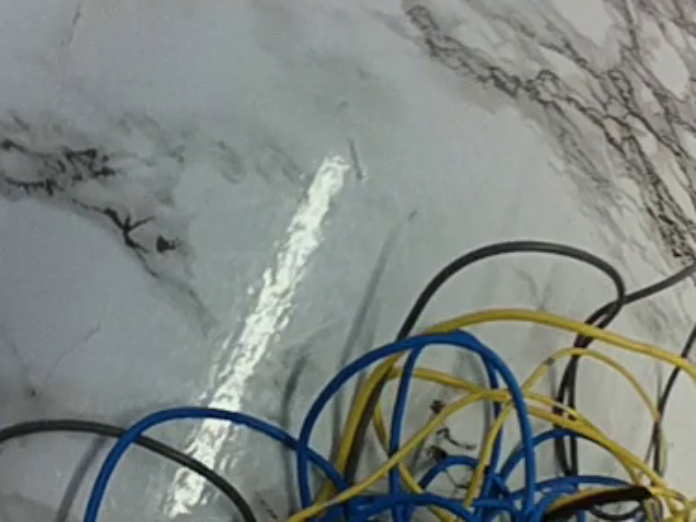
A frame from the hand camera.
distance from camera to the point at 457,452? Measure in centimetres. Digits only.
13.1
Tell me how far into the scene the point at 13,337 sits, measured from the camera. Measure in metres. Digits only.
0.099
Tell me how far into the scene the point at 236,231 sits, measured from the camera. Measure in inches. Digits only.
4.7
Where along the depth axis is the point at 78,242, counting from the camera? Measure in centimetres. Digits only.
10.7
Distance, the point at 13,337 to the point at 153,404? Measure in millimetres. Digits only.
28
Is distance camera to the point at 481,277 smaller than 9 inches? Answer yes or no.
yes
